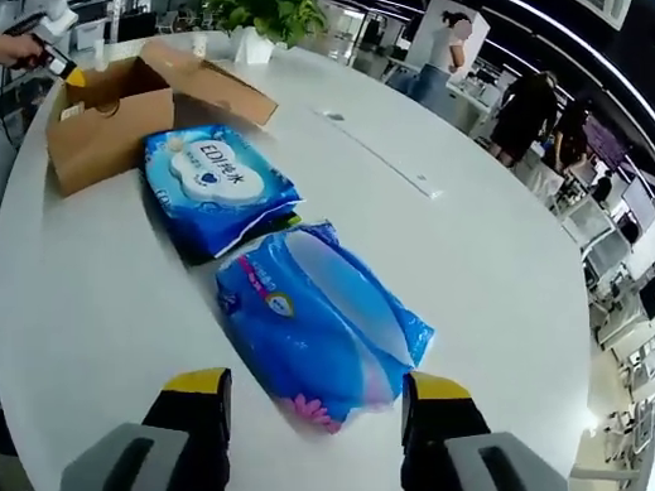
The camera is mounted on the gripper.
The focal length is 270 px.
1. What depth would a depth sensor at the camera report for the shoe box at column 110, row 119?
183 mm
2. distance the shoe box at column 110, row 119 and pixel column 394, row 408
375 mm
3. For this image, determine the depth of pixel column 504, row 220.
449 mm
4. Determine whether pixel column 481, row 340 is positioned farther from the camera than pixel column 519, row 279.
no
5. How far off is pixel column 394, row 408 from whoever took this picture?
172 mm
6. farther from camera: pixel column 327, row 173 than pixel column 439, row 399?
yes
7. Calculate the distance from pixel column 504, row 220 to pixel column 519, row 279.
162 mm
